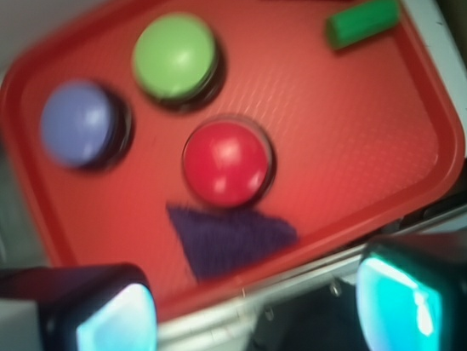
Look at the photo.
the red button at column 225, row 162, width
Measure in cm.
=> 8.0
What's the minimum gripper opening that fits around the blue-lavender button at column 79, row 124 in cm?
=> 8.3
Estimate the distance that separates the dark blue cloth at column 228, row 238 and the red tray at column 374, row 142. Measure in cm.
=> 16.3
